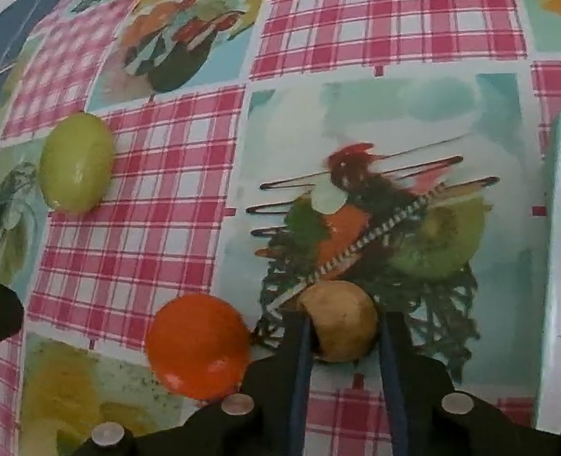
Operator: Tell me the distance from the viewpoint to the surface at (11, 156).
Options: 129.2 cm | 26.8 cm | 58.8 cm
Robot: 26.8 cm
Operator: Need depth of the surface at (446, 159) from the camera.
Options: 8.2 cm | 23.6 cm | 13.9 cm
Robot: 13.9 cm
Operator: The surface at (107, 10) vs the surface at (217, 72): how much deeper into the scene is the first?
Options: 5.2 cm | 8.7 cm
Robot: 8.7 cm
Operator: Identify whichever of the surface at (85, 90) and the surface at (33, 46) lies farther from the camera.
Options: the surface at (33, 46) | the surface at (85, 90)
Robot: the surface at (33, 46)
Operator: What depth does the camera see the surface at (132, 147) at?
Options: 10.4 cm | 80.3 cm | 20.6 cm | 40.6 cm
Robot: 20.6 cm
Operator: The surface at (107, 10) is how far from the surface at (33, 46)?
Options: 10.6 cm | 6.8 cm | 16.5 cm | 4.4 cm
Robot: 10.6 cm
